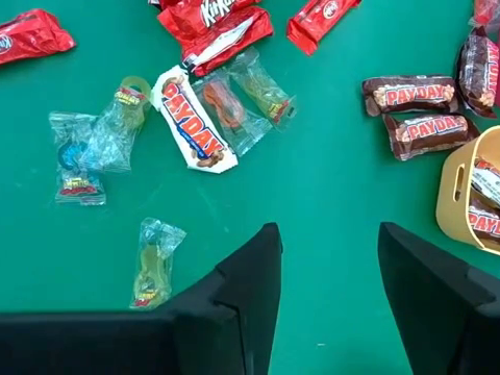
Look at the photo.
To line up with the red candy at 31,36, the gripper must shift left.
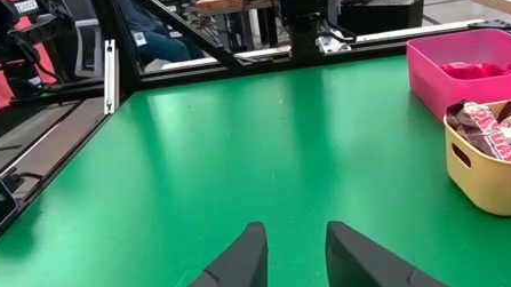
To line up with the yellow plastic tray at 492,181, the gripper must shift right.
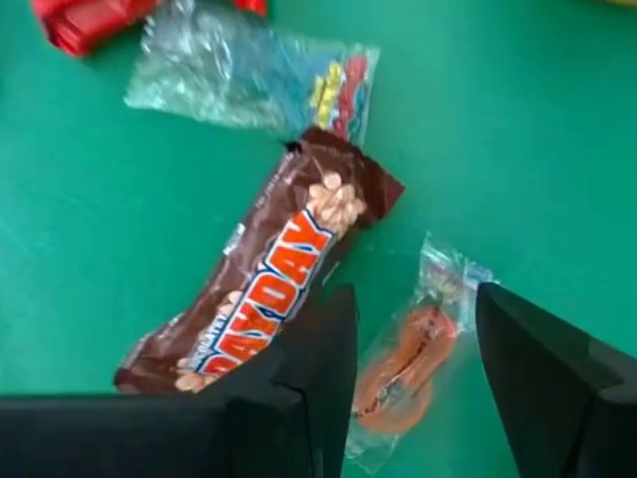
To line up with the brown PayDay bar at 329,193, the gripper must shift left.
